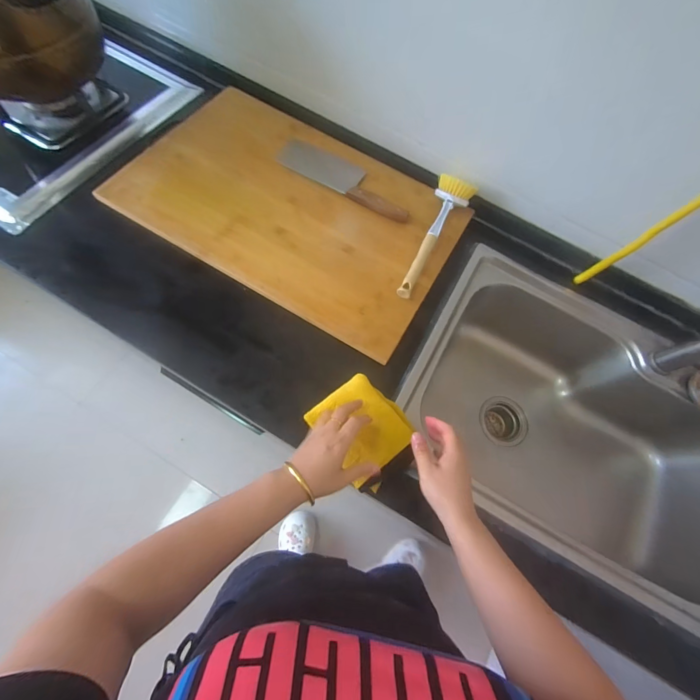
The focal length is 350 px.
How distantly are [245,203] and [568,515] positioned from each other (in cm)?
88.0

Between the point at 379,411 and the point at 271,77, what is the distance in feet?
2.567

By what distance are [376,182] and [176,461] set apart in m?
1.177

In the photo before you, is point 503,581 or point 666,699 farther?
point 666,699

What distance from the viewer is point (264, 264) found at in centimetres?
59.8

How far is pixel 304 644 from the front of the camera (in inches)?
8.58

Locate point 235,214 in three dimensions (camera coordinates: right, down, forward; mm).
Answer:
(-209, -248, 633)

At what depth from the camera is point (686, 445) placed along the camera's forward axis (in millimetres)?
691

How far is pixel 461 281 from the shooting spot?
63.8 centimetres

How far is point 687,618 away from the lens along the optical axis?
481 mm

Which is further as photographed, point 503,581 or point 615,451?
point 615,451

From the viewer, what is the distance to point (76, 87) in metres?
0.649

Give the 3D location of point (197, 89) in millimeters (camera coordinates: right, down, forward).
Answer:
(-338, -579, 768)

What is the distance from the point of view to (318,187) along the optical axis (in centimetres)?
68.3

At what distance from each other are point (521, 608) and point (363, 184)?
707 mm

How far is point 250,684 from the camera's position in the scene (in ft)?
0.628

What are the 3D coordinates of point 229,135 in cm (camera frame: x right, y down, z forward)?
(-24.3, -43.3, 69.7)

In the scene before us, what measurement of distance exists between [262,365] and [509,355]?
0.570 m

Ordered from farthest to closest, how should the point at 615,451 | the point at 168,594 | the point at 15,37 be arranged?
the point at 615,451
the point at 15,37
the point at 168,594

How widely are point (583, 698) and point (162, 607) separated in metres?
0.354

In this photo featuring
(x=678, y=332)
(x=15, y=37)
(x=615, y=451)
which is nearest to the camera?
(x=15, y=37)

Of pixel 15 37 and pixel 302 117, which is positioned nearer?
pixel 15 37

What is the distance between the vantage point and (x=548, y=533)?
502 millimetres
